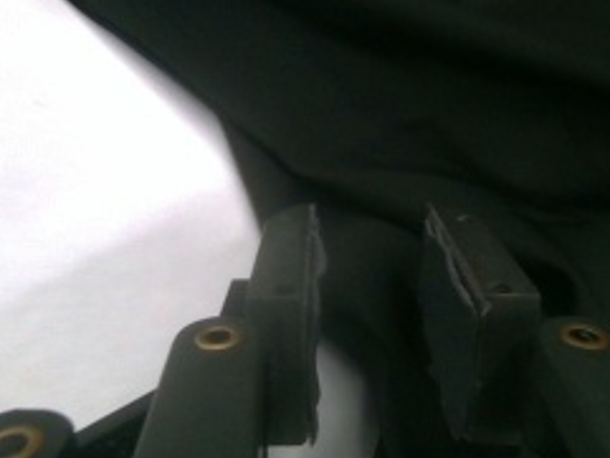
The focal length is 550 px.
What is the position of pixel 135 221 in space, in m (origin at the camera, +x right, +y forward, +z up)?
(-0.037, 0.119, 0.002)

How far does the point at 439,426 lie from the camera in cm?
9.7

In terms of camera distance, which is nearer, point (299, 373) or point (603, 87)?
point (299, 373)

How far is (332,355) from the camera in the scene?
0.333ft

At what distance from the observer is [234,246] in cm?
12.4

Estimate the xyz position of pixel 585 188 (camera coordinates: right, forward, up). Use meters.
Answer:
(0.080, 0.154, 0.012)

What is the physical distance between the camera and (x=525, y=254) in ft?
0.44

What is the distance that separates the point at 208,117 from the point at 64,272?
0.149 ft

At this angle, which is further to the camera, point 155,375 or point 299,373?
point 155,375

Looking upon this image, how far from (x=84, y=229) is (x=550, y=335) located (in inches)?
3.57

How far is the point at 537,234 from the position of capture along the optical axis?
13.9 centimetres

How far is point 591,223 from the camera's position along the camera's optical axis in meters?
0.15

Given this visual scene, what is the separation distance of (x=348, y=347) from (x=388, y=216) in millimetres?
31

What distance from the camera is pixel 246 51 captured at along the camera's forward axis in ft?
0.44

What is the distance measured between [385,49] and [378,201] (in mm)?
51

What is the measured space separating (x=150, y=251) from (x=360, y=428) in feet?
0.18

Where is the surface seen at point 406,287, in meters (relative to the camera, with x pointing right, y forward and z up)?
(0.020, 0.108, -0.011)

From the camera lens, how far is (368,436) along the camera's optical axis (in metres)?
0.10

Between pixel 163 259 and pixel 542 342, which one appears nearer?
pixel 542 342

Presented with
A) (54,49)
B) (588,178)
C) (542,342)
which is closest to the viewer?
(542,342)

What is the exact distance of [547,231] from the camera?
0.14 m

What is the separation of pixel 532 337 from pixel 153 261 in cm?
7.8

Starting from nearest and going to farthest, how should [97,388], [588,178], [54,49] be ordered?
1. [97,388]
2. [54,49]
3. [588,178]
